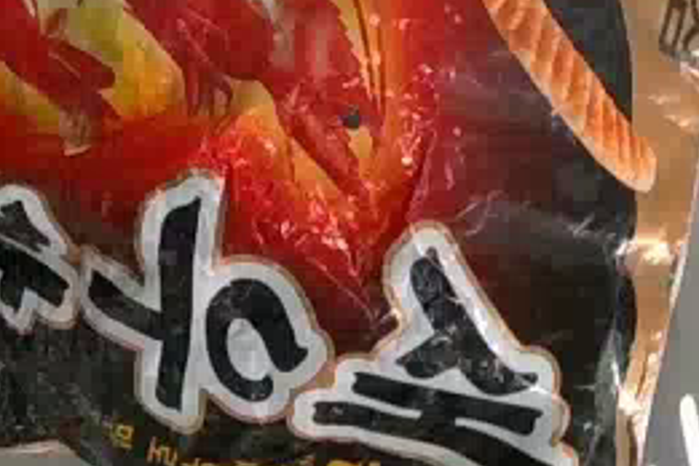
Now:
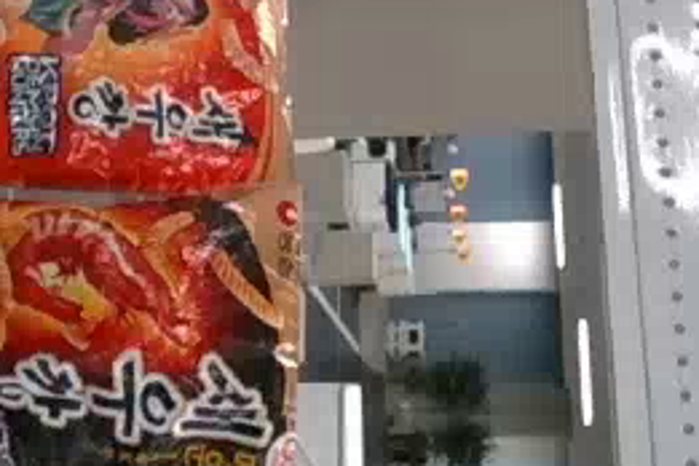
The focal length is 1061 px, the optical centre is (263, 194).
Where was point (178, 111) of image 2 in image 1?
out of view
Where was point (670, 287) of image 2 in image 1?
out of view
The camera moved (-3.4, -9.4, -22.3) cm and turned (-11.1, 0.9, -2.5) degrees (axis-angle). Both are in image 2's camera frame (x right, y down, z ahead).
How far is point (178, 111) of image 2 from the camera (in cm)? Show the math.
Match in image 1: out of view, so can't triangulate
Depth ~ 55.0 cm
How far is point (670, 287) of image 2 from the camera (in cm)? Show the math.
Match in image 1: out of view, so can't triangulate
Depth ~ 52.1 cm
